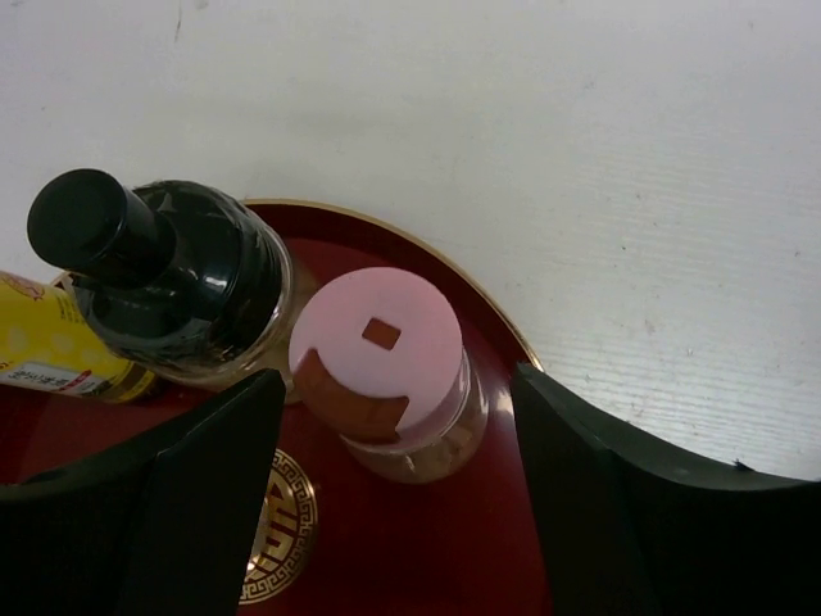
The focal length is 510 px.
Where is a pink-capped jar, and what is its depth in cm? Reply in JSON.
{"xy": [382, 371], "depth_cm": 13.2}
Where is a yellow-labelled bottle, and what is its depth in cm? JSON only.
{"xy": [53, 353], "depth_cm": 18.2}
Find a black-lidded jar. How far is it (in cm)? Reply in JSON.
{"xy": [193, 289], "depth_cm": 13.9}
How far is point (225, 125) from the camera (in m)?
0.29
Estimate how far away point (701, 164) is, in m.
0.25
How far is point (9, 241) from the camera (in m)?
0.29
